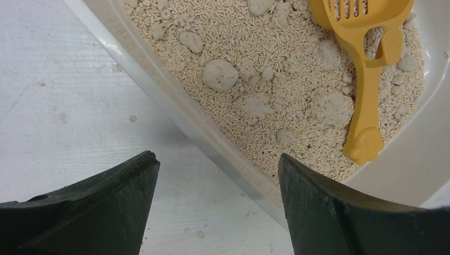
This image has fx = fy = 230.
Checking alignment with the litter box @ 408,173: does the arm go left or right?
Right.
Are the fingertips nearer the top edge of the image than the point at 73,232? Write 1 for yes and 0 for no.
1.
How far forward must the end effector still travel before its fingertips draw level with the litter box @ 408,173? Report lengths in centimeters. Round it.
3 cm.
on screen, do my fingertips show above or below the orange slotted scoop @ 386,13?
Below.
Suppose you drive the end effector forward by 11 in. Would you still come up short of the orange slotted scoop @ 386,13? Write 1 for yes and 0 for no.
0
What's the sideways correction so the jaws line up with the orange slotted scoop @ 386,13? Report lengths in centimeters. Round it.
15 cm to the right.
